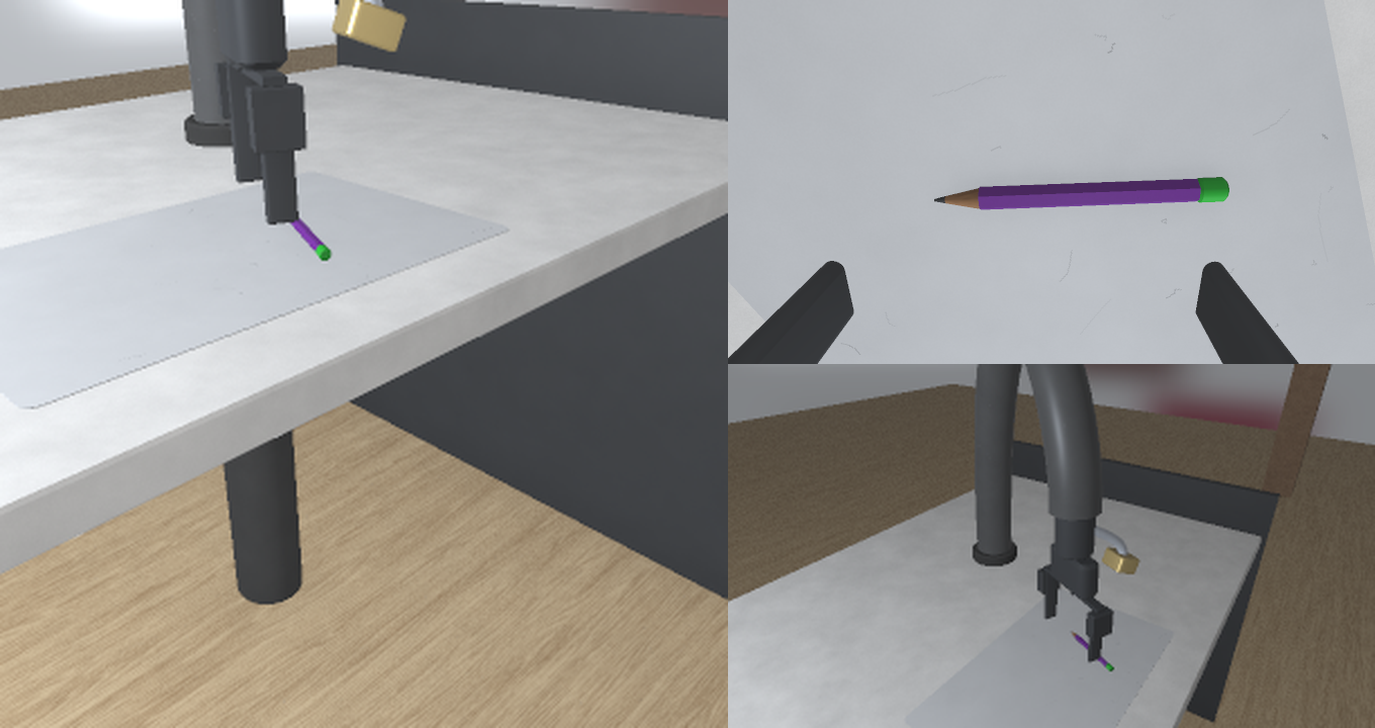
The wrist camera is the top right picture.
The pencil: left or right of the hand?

right

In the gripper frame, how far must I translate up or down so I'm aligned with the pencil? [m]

up: 0.024m

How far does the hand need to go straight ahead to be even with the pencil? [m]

0.017m

